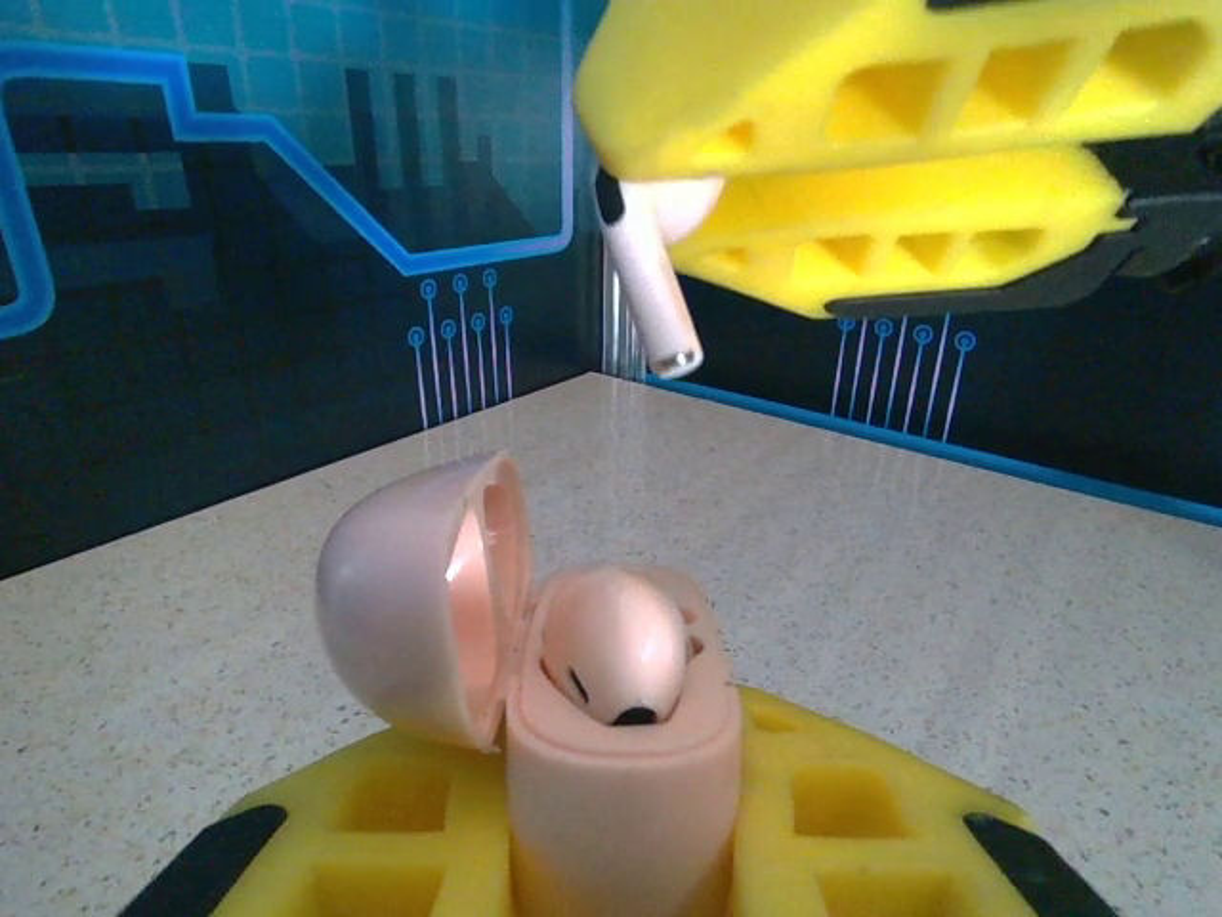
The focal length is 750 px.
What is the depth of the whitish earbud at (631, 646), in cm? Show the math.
Real size ~ 1.3 cm
Endpoints: (543, 646), (688, 646)
Size in the image = 688 - 543 = 145 px
Distance = focal length * real size / size in the image = 750 * 1.3 / 145 = 6.7 cm
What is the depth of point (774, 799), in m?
0.06
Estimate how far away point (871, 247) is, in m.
0.10
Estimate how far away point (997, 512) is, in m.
0.54
